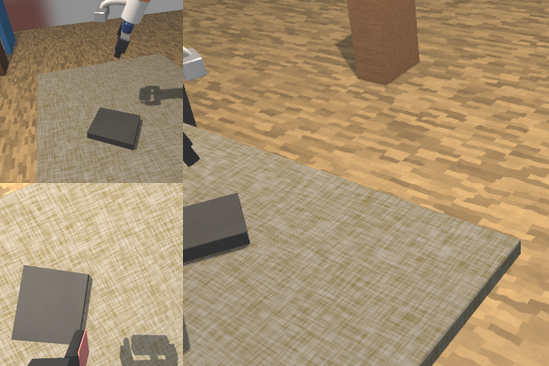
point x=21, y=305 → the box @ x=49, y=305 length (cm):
4.7
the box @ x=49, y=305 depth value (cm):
27.9
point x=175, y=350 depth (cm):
28.5
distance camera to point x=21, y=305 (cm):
28.2
